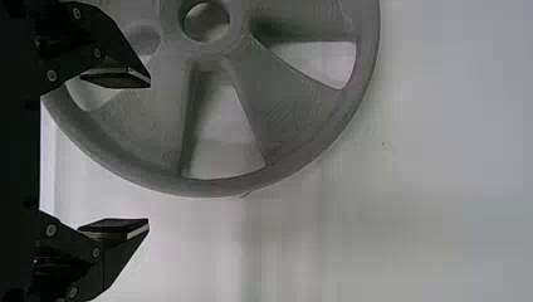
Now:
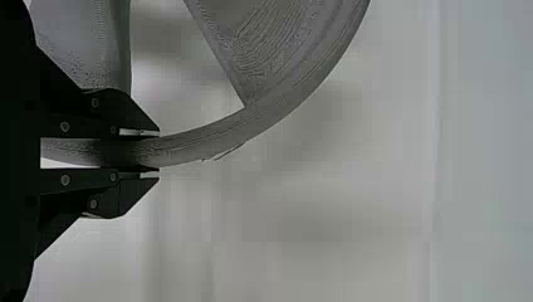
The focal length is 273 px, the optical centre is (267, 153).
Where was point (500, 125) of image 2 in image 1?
out of view
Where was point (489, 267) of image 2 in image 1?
out of view
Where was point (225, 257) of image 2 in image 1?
out of view
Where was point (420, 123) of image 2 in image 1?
out of view
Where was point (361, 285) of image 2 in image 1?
out of view
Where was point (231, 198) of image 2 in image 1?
[326, 257]
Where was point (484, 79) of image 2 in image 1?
out of view
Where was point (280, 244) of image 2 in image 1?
out of view
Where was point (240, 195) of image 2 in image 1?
[335, 254]
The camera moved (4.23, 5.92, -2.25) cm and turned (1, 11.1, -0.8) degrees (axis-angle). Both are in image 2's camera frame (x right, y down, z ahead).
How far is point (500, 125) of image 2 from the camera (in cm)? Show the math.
Match in image 1: out of view, so can't triangulate
Estimated depth ≈ 37.3 cm
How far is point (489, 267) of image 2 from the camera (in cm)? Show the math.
Match in image 1: out of view, so can't triangulate
Estimated depth ≈ 36.4 cm
